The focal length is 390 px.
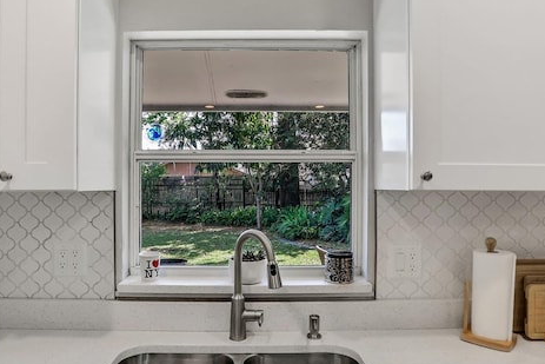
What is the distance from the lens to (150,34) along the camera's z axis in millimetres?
1559

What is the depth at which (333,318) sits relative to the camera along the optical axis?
1.51 metres

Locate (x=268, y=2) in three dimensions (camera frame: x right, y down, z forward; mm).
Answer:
(-16, -708, 1569)

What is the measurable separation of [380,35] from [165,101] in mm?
914

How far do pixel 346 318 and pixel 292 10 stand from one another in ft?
4.02

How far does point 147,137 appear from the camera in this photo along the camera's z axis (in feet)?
5.49

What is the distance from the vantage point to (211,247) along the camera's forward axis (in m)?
1.71

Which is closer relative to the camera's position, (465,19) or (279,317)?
(465,19)

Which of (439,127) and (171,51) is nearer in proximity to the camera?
(439,127)

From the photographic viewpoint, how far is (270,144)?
67.1 inches

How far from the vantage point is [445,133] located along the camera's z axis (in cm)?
125

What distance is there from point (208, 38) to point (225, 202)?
2.24 ft

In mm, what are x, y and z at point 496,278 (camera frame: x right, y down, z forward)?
(767, 333, 1388)

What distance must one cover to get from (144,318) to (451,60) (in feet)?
4.60

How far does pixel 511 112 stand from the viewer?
4.15ft

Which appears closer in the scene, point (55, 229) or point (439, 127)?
point (439, 127)

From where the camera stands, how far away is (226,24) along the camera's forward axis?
1.56 m

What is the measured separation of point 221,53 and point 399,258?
112 centimetres

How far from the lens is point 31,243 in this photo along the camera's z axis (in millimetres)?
1488

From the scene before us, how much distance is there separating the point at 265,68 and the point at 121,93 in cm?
61

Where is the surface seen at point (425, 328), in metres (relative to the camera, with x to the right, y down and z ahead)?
(0.59, 0.57, 1.54)
